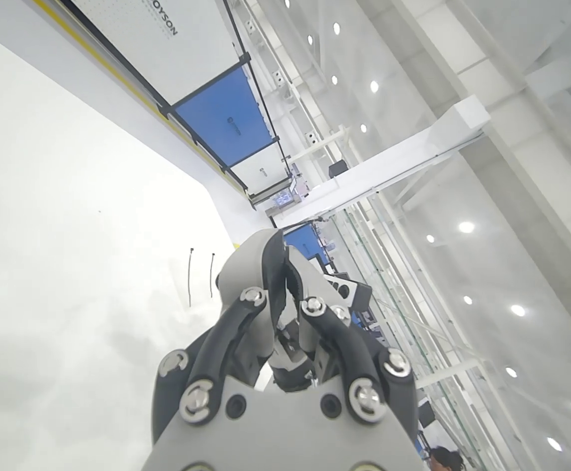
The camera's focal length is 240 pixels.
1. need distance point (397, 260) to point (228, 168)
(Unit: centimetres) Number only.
402
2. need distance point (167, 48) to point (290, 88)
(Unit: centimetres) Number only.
374
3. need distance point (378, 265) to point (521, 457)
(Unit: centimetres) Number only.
410
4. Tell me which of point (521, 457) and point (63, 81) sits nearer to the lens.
point (63, 81)
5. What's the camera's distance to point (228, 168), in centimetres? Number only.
316
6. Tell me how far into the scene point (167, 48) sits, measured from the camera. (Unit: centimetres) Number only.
166
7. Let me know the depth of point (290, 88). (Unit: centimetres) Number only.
485
